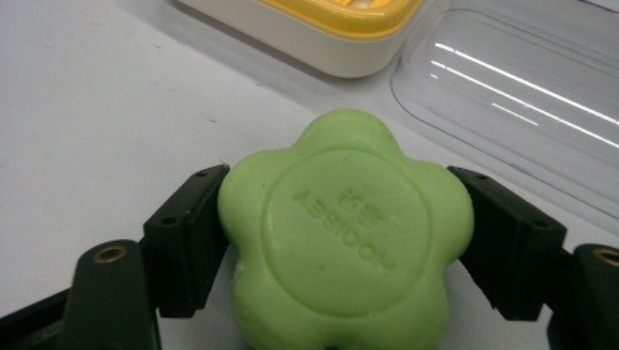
Input: Tell me which of point (432, 298) and point (351, 40) is more distant from the lens.
Output: point (351, 40)
Input: Tell me which of the yellow soap dish @ (321, 25) and point (228, 47) is more distant from the lens.
Output: point (228, 47)
Input: Tell me which of point (352, 191) and point (248, 123) is more distant from the lens.
Output: point (248, 123)
Input: How far is point (116, 60) from where the picture was taken?
Output: about 14.4cm
Input: Estimate the camera's range to point (35, 50).
Output: about 14.3cm
Input: Not the pixel distance, the real one: how far is the yellow soap dish @ (321, 25) from point (432, 298)?
Output: about 10.1cm
